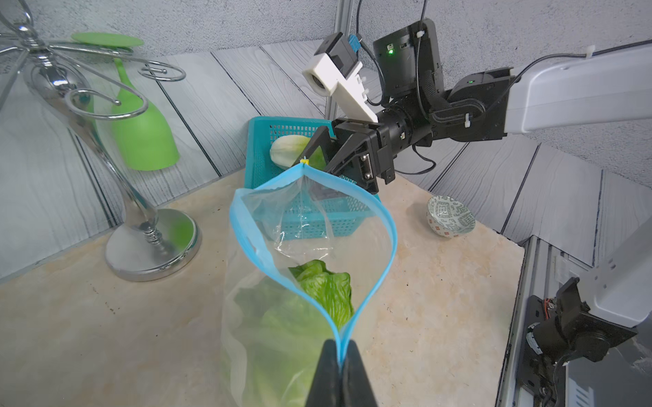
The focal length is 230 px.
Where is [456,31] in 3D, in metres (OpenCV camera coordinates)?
(0.299, -0.368, 0.539)

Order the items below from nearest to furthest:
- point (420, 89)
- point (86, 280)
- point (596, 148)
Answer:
point (420, 89)
point (86, 280)
point (596, 148)

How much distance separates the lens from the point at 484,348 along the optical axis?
0.39 m

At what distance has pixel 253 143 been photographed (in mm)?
529

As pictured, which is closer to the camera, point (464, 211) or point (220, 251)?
point (220, 251)

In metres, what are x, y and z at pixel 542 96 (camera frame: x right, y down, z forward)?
(0.211, -0.097, 0.225)

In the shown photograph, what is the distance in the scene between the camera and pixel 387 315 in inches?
16.08

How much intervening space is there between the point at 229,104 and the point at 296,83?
21.1 cm

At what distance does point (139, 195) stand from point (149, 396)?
258 mm

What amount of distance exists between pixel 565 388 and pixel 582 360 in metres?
0.08

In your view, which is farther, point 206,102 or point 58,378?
point 206,102

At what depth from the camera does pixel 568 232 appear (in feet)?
1.83

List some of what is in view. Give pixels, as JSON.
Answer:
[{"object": "stiffer blue zip track", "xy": [385, 226]}]

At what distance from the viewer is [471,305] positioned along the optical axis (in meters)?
0.44

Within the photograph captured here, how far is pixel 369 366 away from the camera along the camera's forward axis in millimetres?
350

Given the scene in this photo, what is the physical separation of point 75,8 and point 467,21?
2.251 feet

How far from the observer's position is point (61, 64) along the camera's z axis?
0.25 metres

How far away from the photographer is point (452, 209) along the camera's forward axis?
570 millimetres
